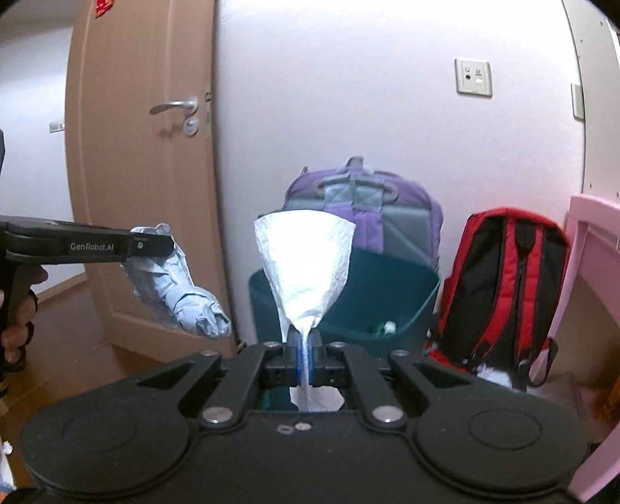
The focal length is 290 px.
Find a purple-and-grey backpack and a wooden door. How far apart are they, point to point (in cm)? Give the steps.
Purple-and-grey backpack: at (362, 216), depth ≈ 48.3 cm
Wooden door: at (143, 174), depth ≈ 81.1 cm
Gap in the image plane ≈ 66.3 cm
Depth gap = 81.1 − 48.3 = 32.8 cm
Straight-line distance = √(gap in the image plane² + depth gap²) = √(66.3² + 32.8²) = 74.0 cm
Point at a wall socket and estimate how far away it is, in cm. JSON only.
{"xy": [473, 77], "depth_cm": 45.3}
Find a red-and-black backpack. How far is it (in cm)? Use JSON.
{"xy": [503, 287], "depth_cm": 48.9}
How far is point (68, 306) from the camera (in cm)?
150.6
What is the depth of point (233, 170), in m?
0.83
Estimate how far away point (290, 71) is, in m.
0.64
